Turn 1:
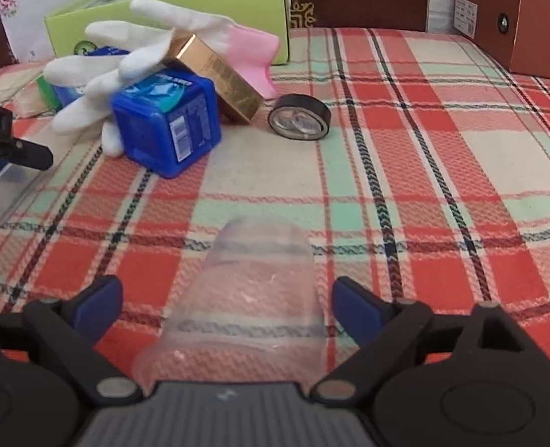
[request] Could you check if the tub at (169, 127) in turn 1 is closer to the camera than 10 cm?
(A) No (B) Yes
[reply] A
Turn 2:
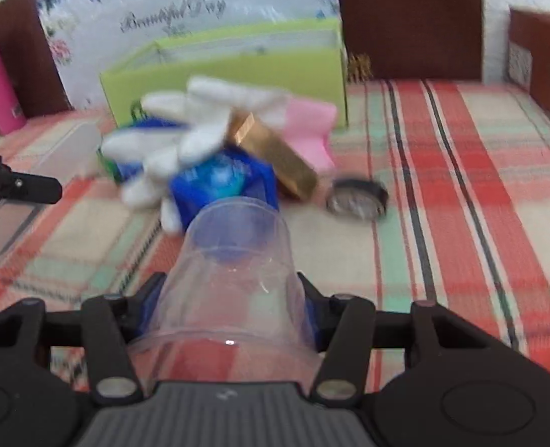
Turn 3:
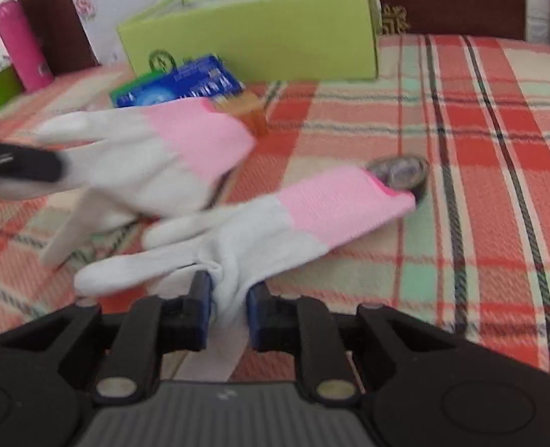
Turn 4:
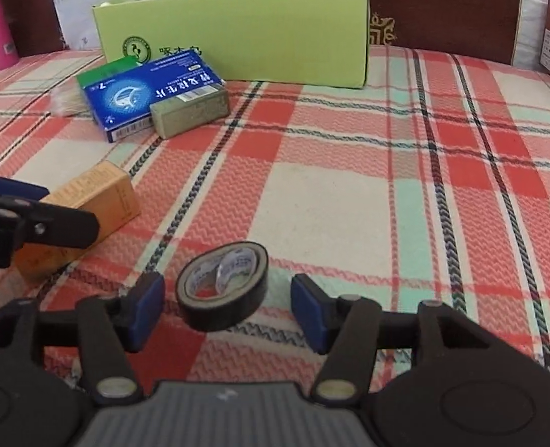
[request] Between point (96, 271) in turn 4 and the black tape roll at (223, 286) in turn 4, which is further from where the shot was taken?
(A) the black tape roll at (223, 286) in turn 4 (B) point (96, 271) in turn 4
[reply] B
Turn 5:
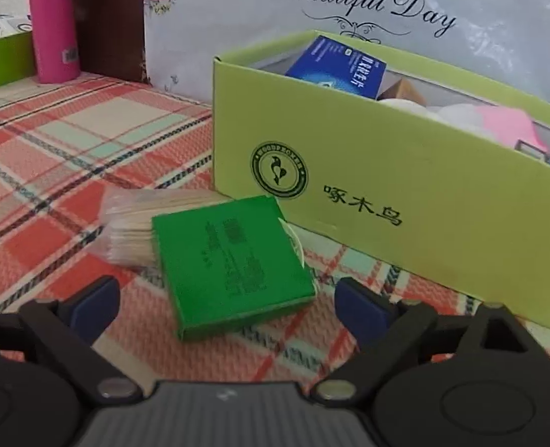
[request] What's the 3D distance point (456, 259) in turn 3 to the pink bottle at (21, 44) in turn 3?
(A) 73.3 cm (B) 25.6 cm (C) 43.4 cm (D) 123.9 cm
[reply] A
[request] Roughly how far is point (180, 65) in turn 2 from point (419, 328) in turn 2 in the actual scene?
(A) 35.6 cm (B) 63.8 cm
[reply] A
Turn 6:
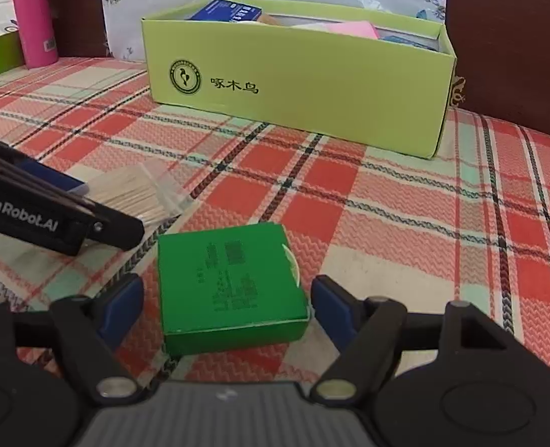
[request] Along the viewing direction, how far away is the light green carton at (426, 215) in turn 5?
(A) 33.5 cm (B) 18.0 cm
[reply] B
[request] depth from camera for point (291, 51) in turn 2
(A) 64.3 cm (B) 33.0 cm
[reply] B
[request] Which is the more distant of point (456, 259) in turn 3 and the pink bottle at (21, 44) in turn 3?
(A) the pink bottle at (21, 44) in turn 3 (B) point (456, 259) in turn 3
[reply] A
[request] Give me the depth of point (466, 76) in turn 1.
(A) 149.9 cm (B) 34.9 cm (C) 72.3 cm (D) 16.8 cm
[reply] B
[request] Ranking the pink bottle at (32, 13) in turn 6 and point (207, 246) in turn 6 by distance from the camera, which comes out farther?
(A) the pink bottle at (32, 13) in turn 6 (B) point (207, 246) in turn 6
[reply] A
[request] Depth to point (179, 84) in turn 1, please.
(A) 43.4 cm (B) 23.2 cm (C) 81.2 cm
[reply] B
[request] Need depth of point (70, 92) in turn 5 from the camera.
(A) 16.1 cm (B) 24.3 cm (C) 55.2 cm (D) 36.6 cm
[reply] D
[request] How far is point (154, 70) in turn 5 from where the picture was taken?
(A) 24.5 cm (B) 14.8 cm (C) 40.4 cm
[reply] C
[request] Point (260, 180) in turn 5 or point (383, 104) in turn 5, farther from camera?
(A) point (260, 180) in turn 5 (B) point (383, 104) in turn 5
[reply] A
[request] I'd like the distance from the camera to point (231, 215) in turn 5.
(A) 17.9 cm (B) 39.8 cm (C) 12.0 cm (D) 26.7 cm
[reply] A
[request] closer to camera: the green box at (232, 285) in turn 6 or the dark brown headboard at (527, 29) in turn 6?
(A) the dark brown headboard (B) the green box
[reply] B
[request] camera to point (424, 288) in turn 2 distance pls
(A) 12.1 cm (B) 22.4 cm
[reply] B
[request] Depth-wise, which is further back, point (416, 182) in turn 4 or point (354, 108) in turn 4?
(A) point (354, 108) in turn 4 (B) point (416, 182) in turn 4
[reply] A
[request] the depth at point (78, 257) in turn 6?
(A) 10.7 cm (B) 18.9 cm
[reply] B
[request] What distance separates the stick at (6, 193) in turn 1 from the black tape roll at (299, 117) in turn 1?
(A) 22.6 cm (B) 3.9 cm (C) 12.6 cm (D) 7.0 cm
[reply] A
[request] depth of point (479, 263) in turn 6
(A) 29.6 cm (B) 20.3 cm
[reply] B
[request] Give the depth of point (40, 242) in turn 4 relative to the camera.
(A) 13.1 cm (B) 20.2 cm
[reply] A
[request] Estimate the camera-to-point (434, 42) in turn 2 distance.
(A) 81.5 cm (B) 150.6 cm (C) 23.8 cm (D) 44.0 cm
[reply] D
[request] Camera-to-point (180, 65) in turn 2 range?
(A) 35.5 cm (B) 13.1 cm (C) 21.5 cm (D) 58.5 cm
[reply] A
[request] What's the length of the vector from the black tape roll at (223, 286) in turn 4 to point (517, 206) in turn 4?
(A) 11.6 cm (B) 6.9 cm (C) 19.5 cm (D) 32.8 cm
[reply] C
